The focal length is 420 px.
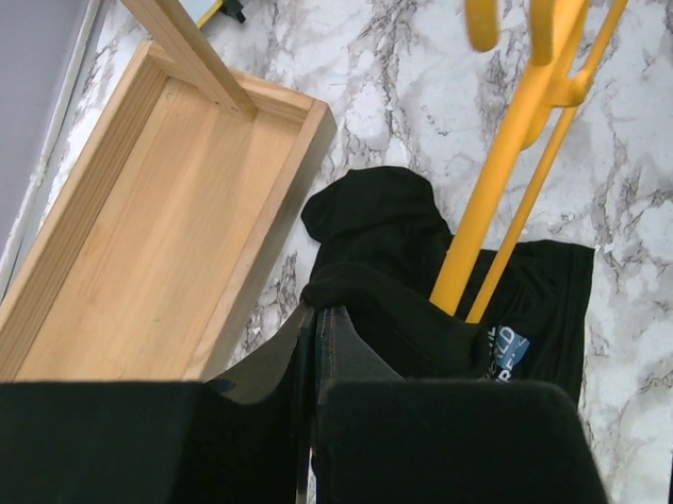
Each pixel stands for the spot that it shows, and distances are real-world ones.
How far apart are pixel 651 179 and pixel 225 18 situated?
505mm

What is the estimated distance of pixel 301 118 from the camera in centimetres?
44.0

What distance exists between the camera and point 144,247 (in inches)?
18.59

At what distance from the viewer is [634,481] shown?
358 mm

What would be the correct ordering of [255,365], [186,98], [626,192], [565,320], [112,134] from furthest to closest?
1. [186,98]
2. [112,134]
3. [626,192]
4. [565,320]
5. [255,365]

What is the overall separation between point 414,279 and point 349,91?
0.747 ft

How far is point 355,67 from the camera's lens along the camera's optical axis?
47.2 cm

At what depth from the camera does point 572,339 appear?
0.376 meters

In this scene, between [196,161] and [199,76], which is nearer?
[199,76]

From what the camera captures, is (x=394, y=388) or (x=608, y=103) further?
(x=608, y=103)

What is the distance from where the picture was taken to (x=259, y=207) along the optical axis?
45.6cm

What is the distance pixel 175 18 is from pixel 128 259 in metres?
0.268

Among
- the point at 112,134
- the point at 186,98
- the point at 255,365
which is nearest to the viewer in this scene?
the point at 255,365

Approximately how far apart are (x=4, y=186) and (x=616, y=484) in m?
0.725

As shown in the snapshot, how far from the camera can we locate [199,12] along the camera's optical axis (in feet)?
1.582

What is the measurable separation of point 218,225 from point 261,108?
138mm

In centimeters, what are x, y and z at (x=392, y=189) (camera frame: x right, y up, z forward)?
(5.6, 6.2, 41.6)

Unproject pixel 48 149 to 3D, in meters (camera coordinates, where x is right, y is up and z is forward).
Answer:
(-0.370, 0.132, 0.536)

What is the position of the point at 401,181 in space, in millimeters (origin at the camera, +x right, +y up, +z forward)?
(66, 71, 420)

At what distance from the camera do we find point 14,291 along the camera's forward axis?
1.433ft

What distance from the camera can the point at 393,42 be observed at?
0.470 meters

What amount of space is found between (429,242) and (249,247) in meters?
0.171

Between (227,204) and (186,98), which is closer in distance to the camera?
(227,204)
